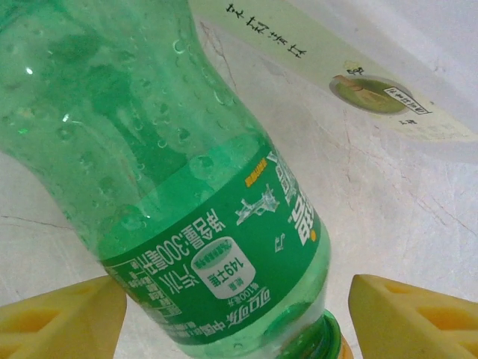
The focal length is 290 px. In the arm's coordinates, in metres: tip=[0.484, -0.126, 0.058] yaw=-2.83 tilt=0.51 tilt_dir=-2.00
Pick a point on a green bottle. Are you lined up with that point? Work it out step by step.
Green bottle: at (225, 187)
Where the gripper would land: (237, 291)
Offset right in the picture ≈ -0.012 m
Offset up in the picture ≈ 0.035 m
Picture right, in the arm's axes = (cos(yaw), sin(yaw)) = (cos(-2.83), sin(-2.83)) = (-0.952, -0.307)
Picture up, in the arm's axes = (-sin(yaw), cos(yaw)) = (0.307, -0.952)
Move = offset right × picture right + offset up × picture up = -0.012 × (-0.952, -0.307) + 0.035 × (0.307, -0.952) = (0.022, -0.030) m
Target = tip + move = (0.484, -0.126) + (0.022, -0.030) = (0.506, -0.156) m
Length of the move = √(0.022² + (-0.030)²) = 0.037 m
Lined up (within 0.02 m)? 0.037 ≥ 0.02, so no
